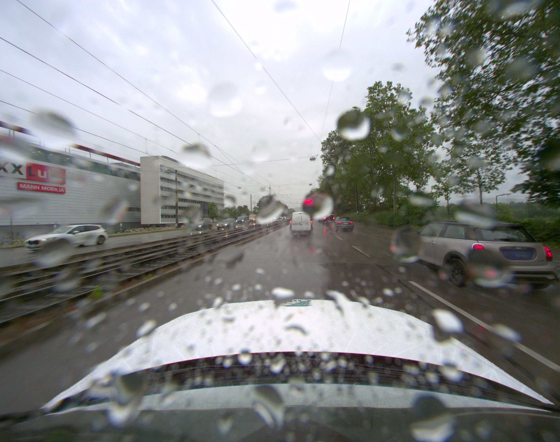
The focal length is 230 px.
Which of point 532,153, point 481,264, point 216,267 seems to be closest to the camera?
point 481,264

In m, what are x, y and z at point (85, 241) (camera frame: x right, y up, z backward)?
(-13.69, -1.41, -16.73)

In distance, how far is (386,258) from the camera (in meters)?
8.05

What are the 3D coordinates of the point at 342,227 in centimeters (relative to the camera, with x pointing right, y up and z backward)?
(585, -58, -2086)

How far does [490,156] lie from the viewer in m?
11.1

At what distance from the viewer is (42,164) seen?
6448 centimetres

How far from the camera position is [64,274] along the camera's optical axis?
7.95 m

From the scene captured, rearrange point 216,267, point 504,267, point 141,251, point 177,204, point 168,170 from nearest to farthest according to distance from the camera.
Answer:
point 504,267
point 216,267
point 141,251
point 168,170
point 177,204

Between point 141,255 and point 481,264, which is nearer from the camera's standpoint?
point 481,264

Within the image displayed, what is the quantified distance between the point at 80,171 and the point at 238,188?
192 ft

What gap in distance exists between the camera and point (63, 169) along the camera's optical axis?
228 feet

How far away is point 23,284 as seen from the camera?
6875mm

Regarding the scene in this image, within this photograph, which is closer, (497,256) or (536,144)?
(497,256)

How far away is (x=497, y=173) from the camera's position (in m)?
11.2

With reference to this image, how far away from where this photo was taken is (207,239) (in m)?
18.0

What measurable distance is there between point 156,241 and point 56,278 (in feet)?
30.9

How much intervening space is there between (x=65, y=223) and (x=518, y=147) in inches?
3768

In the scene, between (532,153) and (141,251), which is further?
(141,251)

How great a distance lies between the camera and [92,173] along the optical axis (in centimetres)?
7811

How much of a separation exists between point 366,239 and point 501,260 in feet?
33.5

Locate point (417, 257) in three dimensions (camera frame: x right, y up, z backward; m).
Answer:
(4.01, -1.04, -6.45)

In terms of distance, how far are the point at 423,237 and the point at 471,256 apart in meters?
1.64

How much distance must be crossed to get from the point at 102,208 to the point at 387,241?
9624 centimetres
